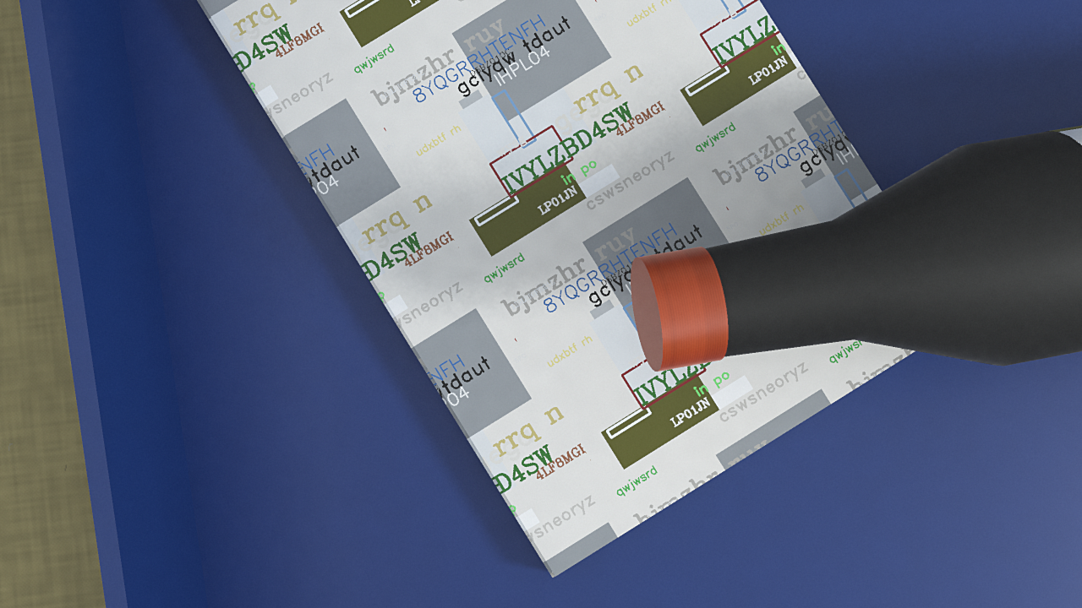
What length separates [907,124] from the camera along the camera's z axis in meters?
0.411

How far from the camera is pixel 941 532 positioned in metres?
0.404

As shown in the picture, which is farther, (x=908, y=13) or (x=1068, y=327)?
(x=908, y=13)

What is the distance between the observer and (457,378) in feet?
1.295

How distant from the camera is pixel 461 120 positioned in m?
0.399

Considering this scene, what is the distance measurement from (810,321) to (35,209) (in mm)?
238

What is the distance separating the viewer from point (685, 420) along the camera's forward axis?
39.4 centimetres

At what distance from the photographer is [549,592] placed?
1.323ft

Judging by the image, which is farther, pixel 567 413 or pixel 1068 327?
pixel 567 413

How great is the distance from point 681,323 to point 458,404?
8.9 centimetres

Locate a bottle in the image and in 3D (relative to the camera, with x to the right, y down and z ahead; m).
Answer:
[893,268], at (0.088, -0.009, 0.337)

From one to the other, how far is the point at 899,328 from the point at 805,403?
0.057 meters

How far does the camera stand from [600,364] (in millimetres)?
395

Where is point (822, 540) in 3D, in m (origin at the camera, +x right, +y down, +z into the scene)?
(0.085, 0.071, 0.404)

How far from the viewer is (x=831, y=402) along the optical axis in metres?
0.394

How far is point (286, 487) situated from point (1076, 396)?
24.0 centimetres

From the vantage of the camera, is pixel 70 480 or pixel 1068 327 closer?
pixel 1068 327

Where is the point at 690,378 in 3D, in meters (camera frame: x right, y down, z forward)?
(0.044, 0.022, 0.394)
